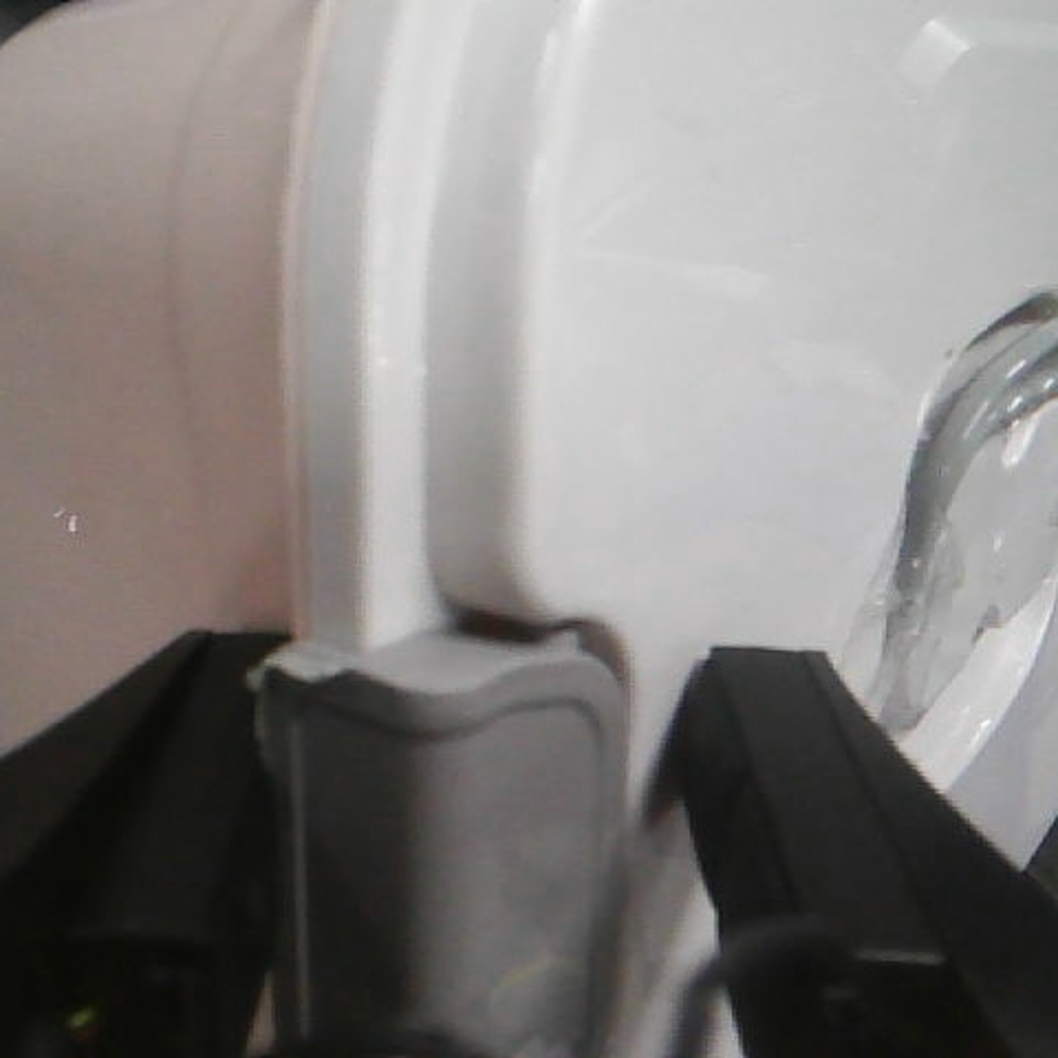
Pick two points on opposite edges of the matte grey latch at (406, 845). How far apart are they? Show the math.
Physical size ≈ 3.2 cm
Endpoints: (281, 845), (618, 845)
Size in the image = 618 - 281 = 337 px
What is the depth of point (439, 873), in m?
0.088
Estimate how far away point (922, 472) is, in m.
0.158
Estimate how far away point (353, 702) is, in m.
0.085
